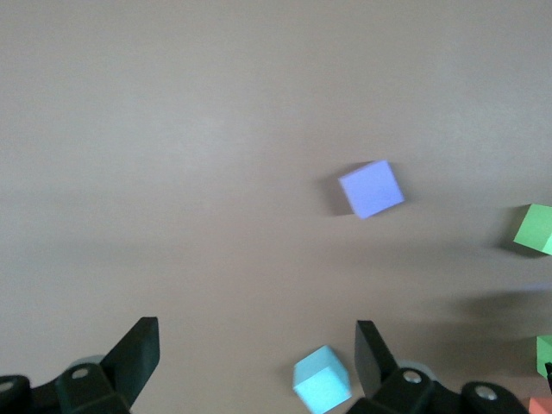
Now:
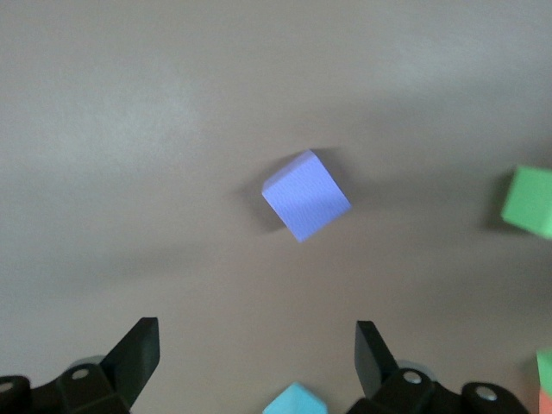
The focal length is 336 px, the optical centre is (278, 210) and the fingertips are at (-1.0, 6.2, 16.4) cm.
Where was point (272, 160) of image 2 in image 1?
[348, 163]
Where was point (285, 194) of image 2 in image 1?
[357, 183]
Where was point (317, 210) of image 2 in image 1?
[379, 199]
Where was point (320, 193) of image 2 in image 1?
[383, 187]
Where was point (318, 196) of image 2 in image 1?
[382, 189]
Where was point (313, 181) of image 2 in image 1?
[380, 178]
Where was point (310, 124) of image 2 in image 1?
[380, 142]
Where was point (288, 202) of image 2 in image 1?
[359, 189]
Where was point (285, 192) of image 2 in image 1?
[358, 182]
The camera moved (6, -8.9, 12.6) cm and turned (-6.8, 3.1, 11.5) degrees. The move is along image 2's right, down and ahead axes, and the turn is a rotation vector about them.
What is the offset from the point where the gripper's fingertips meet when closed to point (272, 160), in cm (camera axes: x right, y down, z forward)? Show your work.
In image 1: (348, 163)
Lens distortion: small
Without the rotation = (348, 163) rotated by (6.8, -3.1, -11.5) degrees = (316, 111)
Parallax in y = 111 - 160 = -49 px
Pixels from centre = 111 - 210 = -99 px
Depth = (focal length * move down - pixels from centre * move ahead) / parallax = (336 * (-8.9) - (-99) * 12.6) / (-49) = (-2990.4 - (-1247.4)) / (-49) = -1743 / (-49) = 35.6 cm
Right of the camera = (x - centre x) * depth / focal length = (272 - 278) * 35.6 / 336 = -0.6 cm
Down from the camera = (y - centre y) * depth / focal length = (160 - 210) * 35.6 / 336 = -5.3 cm
From the fingertips = (right, down, depth) - fingertips = (-0.6, -5.3, 35.6) - (-1.0, 6.2, 16.4) = (0.4, -11.5, 19.2) cm
Is that point where the fingertips would close? no
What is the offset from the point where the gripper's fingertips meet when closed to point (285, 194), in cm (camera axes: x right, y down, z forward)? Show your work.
In image 1: (357, 183)
Lens distortion: small
Without the rotation = (357, 183) rotated by (6.8, -3.1, -11.5) degrees = (328, 129)
Parallax in y = 129 - 194 = -65 px
Pixels from centre = 129 - 210 = -81 px
Depth = (focal length * move down - pixels from centre * move ahead) / parallax = (336 * (-8.9) - (-81) * 12.6) / (-65) = (-2990.4 - (-1020.6)) / (-65) = -1969.8 / (-65) = 30.3 cm
Right of the camera = (x - centre x) * depth / focal length = (285 - 278) * 30.3 / 336 = 0.6 cm
Down from the camera = (y - centre y) * depth / focal length = (194 - 210) * 30.3 / 336 = -1.4 cm
From the fingertips = (right, down, depth) - fingertips = (0.6, -1.4, 30.3) - (-1.0, 6.2, 16.4) = (1.6, -7.6, 13.9) cm
Is that point where the fingertips would close? no
